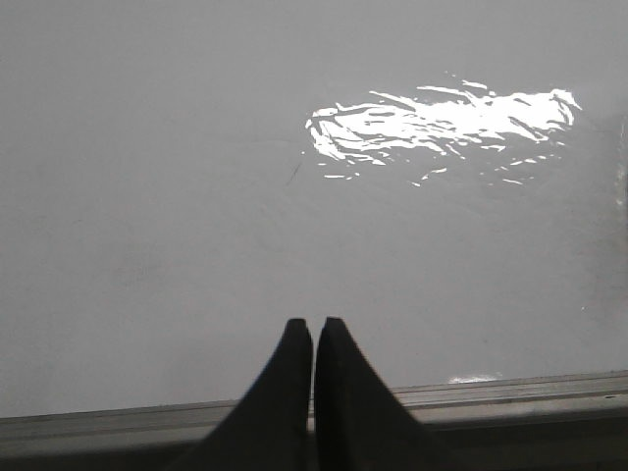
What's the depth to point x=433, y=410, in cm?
Estimated at 24.8 centimetres.
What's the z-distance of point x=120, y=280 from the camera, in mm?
Looks like 267 millimetres.
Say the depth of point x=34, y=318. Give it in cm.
26.0 centimetres.
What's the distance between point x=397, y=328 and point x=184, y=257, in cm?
~12.4 centimetres
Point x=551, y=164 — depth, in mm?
About 292 millimetres.
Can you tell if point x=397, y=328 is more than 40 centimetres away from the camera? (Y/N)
N
